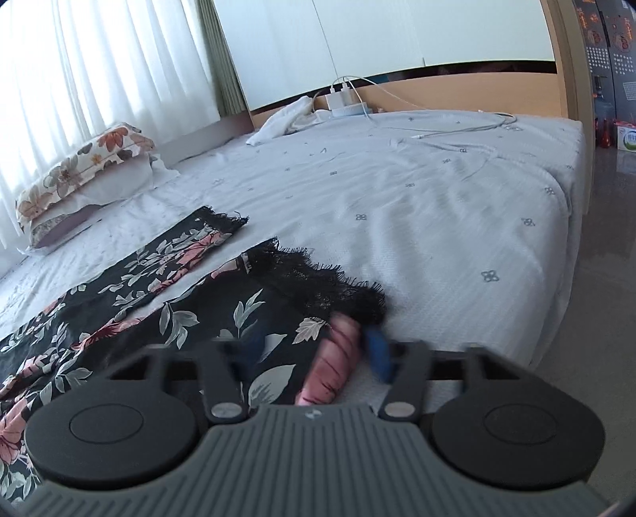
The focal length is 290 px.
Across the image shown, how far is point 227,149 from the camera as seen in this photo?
119.5 centimetres

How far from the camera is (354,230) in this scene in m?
0.27

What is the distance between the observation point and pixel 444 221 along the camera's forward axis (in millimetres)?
236

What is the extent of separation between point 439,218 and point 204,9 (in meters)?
1.92

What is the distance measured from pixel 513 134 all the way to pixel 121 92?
1767mm

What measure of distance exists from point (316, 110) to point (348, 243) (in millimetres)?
986

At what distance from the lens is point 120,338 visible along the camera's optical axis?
22.0cm

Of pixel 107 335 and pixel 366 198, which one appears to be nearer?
pixel 107 335

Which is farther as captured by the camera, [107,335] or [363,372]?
[107,335]

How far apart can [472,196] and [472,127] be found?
0.34 meters

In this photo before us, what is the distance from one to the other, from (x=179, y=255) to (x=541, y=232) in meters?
0.40

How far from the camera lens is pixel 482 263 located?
17.9cm

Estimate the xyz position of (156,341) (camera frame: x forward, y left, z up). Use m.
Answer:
(0.214, 0.130, -0.072)

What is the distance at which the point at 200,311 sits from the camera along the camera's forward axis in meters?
0.23

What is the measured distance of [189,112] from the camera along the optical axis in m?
1.48

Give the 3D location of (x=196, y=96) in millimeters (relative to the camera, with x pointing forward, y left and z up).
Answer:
(1473, 690, 924)

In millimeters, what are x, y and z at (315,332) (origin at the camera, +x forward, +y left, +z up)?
(178, -1, -48)

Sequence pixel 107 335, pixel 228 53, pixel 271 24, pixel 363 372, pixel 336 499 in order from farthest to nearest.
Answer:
pixel 228 53, pixel 271 24, pixel 107 335, pixel 363 372, pixel 336 499

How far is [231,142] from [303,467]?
1.67 meters

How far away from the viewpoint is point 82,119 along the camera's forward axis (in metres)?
1.10

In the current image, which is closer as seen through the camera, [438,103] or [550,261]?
[550,261]

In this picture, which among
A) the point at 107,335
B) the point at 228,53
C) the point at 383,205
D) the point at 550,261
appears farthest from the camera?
the point at 228,53

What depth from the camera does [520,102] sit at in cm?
51.7
